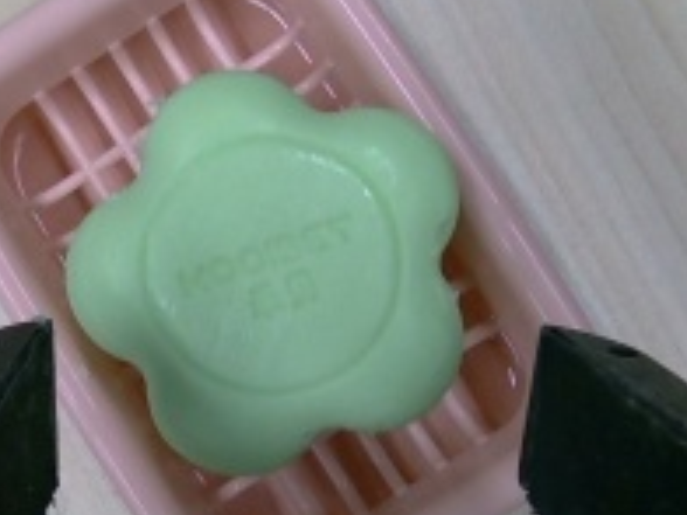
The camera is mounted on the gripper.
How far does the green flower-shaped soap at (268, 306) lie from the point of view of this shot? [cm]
Around 11.0 cm.
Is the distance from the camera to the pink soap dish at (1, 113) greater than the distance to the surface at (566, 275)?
no
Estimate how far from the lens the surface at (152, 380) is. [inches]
4.4 in, roughly.
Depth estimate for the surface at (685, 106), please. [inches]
The depth is 6.9 in.
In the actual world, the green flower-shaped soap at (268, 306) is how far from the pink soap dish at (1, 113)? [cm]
Best guess: 6.4 cm.
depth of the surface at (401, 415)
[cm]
Its depth is about 11.5 cm.
